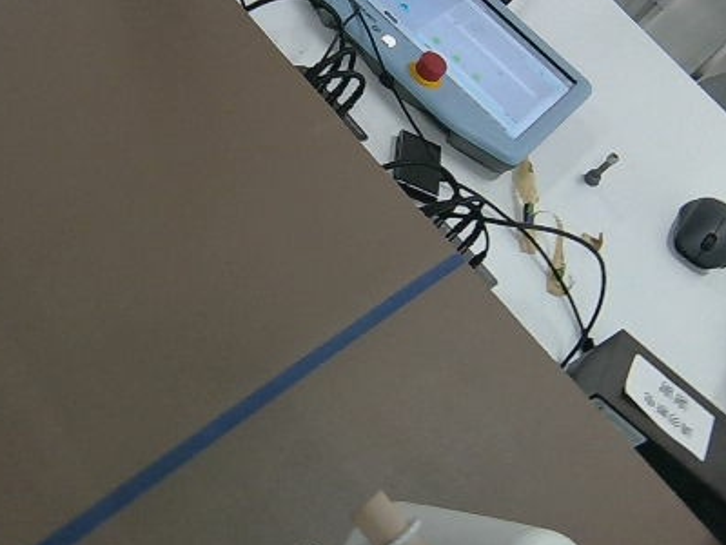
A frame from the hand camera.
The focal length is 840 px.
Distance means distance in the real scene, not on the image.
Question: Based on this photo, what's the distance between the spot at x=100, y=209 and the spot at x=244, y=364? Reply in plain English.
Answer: In the real scene, the spot at x=100, y=209 and the spot at x=244, y=364 are separated by 12.5 centimetres, point to point.

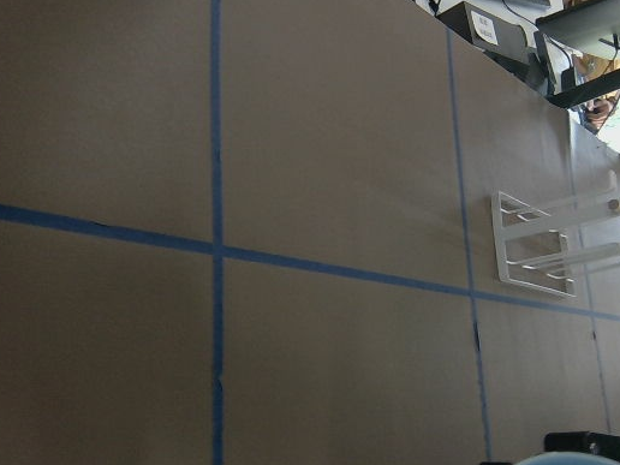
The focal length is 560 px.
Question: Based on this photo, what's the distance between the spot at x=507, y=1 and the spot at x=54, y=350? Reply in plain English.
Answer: In the real scene, the spot at x=507, y=1 and the spot at x=54, y=350 are separated by 125.9 centimetres, point to point.

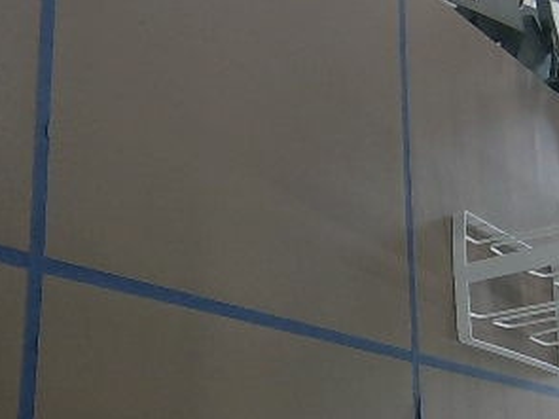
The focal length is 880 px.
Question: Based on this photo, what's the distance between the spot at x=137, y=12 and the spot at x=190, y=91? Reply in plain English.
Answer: In the real scene, the spot at x=137, y=12 and the spot at x=190, y=91 are separated by 6.3 centimetres, point to point.

